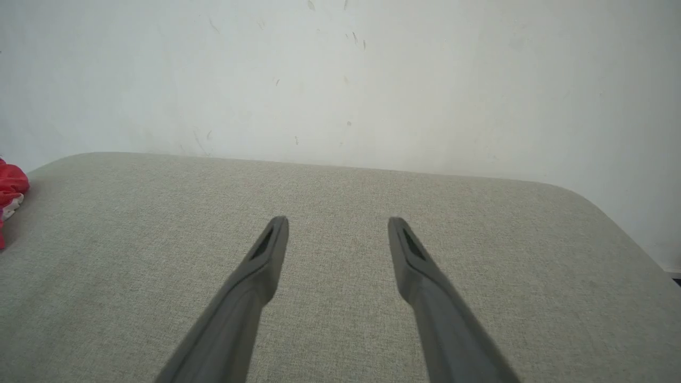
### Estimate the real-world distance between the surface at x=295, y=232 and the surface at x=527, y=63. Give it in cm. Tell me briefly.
Looks like 48.6 centimetres.

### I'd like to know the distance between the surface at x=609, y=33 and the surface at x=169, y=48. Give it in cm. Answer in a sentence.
The distance is about 81.0 centimetres.

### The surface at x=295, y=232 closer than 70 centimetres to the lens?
Yes

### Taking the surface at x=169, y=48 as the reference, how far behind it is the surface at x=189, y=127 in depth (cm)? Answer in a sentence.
It's 10.3 centimetres farther away.

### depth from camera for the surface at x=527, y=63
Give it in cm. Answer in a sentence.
It's 44.6 centimetres away.

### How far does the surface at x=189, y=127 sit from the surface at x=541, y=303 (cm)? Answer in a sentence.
I get 73.9 centimetres.

